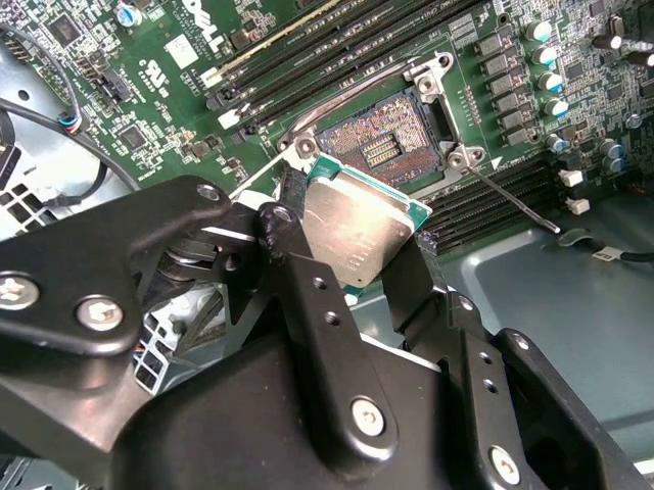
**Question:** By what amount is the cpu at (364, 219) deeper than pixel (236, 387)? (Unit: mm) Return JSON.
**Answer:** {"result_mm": 76}

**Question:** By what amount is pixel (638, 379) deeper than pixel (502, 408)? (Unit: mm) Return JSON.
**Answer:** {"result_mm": 83}

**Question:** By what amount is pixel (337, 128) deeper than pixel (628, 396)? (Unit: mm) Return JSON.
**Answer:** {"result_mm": 59}

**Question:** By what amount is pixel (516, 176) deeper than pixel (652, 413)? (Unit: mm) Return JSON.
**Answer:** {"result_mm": 82}

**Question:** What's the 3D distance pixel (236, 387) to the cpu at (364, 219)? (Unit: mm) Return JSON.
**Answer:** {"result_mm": 87}

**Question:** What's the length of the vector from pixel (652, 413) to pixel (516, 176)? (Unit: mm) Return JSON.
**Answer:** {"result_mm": 134}

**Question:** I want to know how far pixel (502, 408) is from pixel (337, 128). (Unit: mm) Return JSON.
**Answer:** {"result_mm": 172}

